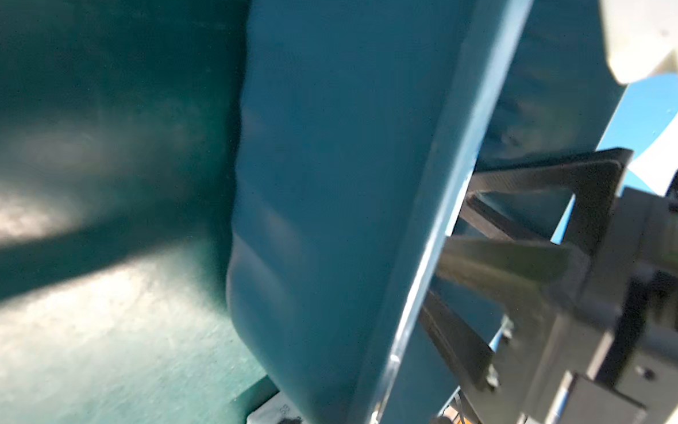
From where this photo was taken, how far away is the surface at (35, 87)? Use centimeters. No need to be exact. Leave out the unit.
7

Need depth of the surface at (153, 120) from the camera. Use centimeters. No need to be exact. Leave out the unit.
9

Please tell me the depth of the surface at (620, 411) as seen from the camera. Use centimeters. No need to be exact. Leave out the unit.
9

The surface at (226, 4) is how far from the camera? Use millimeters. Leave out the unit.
86

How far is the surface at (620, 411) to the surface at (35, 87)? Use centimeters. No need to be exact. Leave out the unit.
14

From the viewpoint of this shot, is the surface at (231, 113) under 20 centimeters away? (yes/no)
yes

